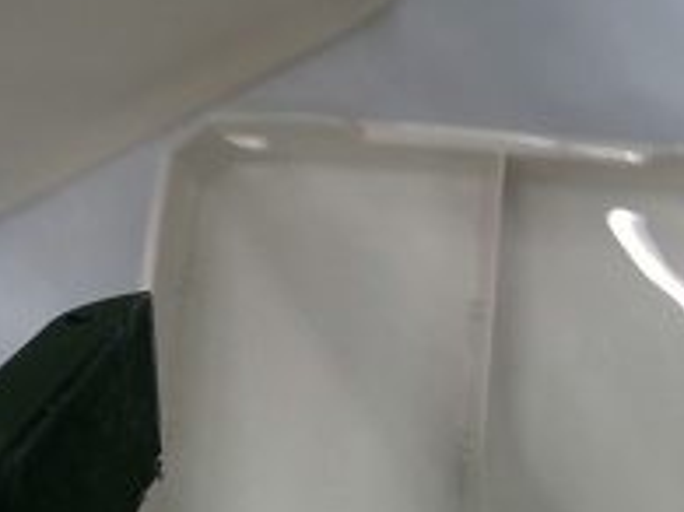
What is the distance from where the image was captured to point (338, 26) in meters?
0.21

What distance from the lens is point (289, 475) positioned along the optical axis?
208 mm

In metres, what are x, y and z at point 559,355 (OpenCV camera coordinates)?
(0.061, 0.028, 0.211)

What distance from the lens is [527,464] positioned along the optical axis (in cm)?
20.7

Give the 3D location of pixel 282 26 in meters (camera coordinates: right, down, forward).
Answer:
(-0.015, -0.058, 0.194)

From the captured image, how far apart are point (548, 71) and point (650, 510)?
127mm

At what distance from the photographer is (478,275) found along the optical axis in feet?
0.70

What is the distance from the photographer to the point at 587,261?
0.701 feet

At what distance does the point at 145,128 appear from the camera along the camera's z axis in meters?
0.21

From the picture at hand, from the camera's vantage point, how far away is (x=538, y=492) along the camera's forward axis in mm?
206

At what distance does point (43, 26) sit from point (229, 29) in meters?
0.05

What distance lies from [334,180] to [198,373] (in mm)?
66

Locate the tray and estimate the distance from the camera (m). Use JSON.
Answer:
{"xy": [482, 426], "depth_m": 0.209}

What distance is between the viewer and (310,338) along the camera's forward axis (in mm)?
213

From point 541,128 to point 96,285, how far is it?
13.3 cm
